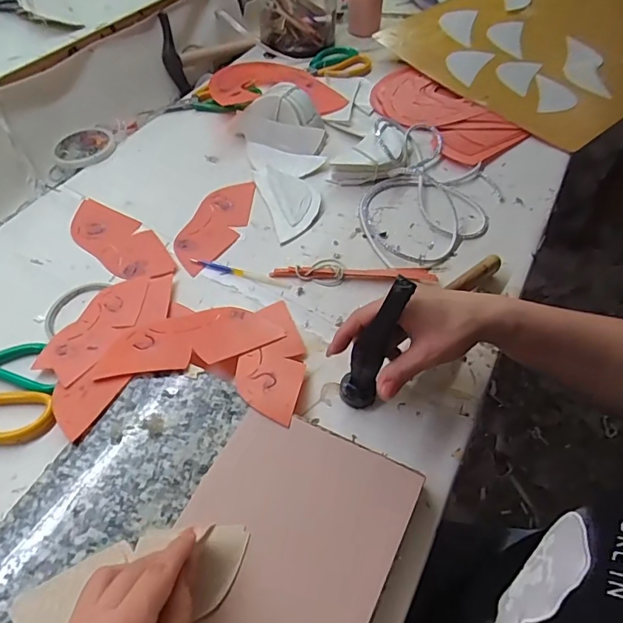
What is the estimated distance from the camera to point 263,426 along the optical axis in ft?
1.405

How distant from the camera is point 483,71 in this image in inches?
34.32

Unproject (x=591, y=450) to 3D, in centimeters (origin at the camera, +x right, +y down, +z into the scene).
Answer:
(67.5, 33.5, 118.7)

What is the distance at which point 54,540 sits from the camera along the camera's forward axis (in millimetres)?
371

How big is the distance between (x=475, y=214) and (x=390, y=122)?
19.2cm

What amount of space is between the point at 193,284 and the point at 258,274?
75 mm

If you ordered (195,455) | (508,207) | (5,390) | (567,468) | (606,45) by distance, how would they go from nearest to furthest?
(195,455) → (5,390) → (508,207) → (606,45) → (567,468)

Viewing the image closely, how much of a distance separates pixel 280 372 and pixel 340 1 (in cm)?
85.2

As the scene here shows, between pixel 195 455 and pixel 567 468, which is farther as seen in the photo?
pixel 567 468

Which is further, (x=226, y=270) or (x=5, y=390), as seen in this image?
(x=226, y=270)

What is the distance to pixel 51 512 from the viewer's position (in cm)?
38.3

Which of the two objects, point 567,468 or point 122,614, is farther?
point 567,468

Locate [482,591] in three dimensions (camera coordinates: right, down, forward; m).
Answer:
(0.153, 0.250, 0.440)

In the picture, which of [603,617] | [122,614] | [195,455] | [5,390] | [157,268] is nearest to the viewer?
[603,617]

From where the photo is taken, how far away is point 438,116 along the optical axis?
781 millimetres

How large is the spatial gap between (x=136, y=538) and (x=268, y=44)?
2.836 feet

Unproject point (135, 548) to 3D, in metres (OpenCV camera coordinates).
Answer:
(-0.130, 0.176, 0.365)

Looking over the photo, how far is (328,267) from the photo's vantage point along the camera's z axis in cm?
57.1

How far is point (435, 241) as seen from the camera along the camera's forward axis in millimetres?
608

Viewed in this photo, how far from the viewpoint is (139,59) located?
2.652ft

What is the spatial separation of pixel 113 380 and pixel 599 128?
0.803m

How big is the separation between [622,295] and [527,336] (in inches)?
55.28

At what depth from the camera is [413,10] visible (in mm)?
1085
